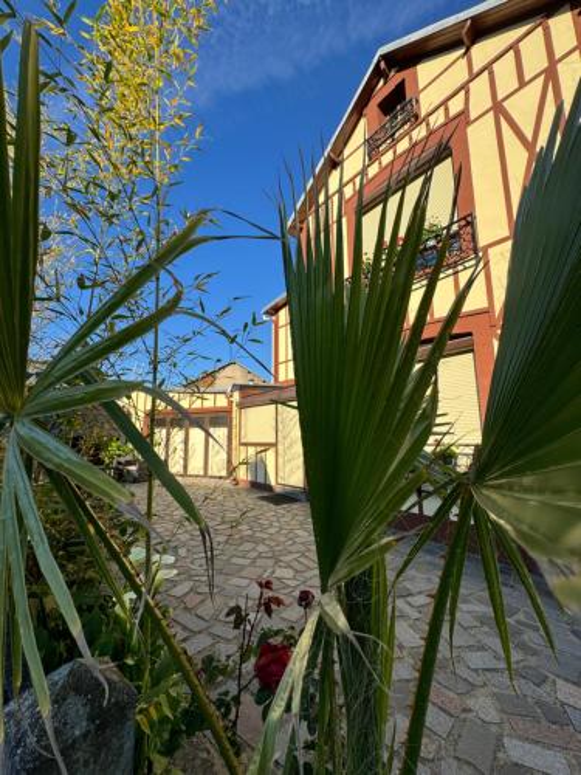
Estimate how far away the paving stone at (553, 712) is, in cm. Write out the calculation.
Edge pixels: (536, 701), (571, 724)
Physical size ≈ 23.0 cm
Apparent size = √((571 - 536)² + (724 - 701)²) = 42 px
Focal length ≈ 380 px
Distance from the camera = focal length · physical size / apparent size = 380 · 23.0 / 42 = 208.1 cm
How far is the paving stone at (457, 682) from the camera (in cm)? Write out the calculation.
Edge pixels: (436, 673), (473, 690)
Physical size ≈ 25.2 cm
Apparent size = √((473 - 436)² + (690 - 673)²) = 41 px
Distance from the camera = focal length · physical size / apparent size = 380 · 25.2 / 41 = 233.6 cm
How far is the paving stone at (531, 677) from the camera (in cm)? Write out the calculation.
Edge pixels: (520, 668), (545, 682)
Physical size ≈ 18.8 cm
Apparent size = √((545 - 520)² + (682 - 668)²) = 29 px
Distance from the camera = focal length · physical size / apparent size = 380 · 18.8 / 29 = 246.3 cm
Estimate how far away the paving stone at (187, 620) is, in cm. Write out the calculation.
Edge pixels: (173, 612), (203, 629)
Physical size ≈ 28.8 cm
Apparent size = √((203 - 173)² + (629 - 612)²) = 34 px
Distance from the camera = focal length · physical size / apparent size = 380 · 28.8 / 34 = 321.9 cm
